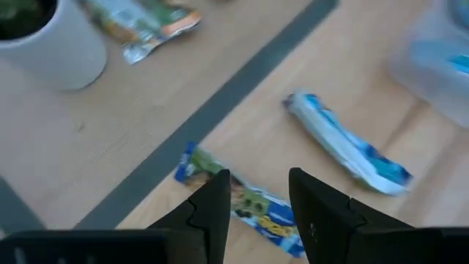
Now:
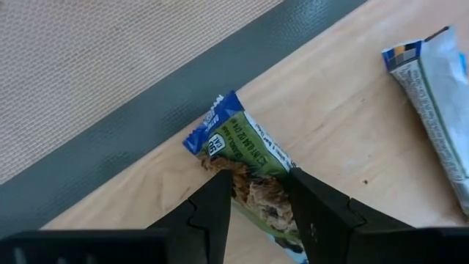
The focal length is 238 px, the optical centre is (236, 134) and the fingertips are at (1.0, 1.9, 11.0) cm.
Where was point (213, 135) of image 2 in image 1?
[188, 165]
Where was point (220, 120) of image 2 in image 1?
[189, 156]
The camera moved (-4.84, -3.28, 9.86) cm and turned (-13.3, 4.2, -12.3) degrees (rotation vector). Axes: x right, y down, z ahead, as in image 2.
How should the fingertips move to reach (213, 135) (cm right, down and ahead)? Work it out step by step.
Same point in image 1: (188, 165)
Lens distortion: small
Corrected for the turn = (188, 165) rotated by (13.3, -4.2, 12.3) degrees = (170, 97)
Shift in x = 170 - 213 = -43 px
Pixels from centre = 170 - 236 = -66 px
Depth = (focal length · move right - pixels from centre · move ahead) / shift = (238 · (-4.84) - (-66) · 9.86) / (-43) = (-1151.92 - (-650.76)) / (-43) = -501.16 / (-43) = 11.7 cm
Right of the camera = (x - centre x) · depth / focal length = (213 - 236) · 11.7 / 238 = -1.1 cm
Down from the camera = (y - centre y) · depth / focal length = (135 - 134) · 11.7 / 238 = 0.0 cm
Offset = (right, down, depth) - fingertips = (-1.1, 0.0, 11.7) - (1.0, 1.9, 11.0) = (-2.1, -1.9, 0.7) cm
Between the fingers? maybe
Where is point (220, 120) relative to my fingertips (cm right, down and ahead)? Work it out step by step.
Same point in image 1: (189, 156)
Lens distortion: small
Corrected for the turn = (189, 156) rotated by (13.3, -4.2, 12.3) degrees = (172, 88)
Shift in x = 172 - 220 = -48 px
Pixels from centre = 172 - 236 = -64 px
Depth = (focal length · move right - pixels from centre · move ahead) / shift = (238 · (-4.84) - (-64) · 9.86) / (-48) = (-1151.92 - (-631.04)) / (-48) = -520.88 / (-48) = 10.9 cm
Right of the camera = (x - centre x) · depth / focal length = (220 - 236) · 10.9 / 238 = -0.7 cm
Down from the camera = (y - centre y) · depth / focal length = (120 - 134) · 10.9 / 238 = -0.6 cm
Offset = (right, down, depth) - fingertips = (-0.7, -0.6, 10.9) - (1.0, 1.9, 11.0) = (-1.7, -2.5, -0.1) cm
Between the fingers? no
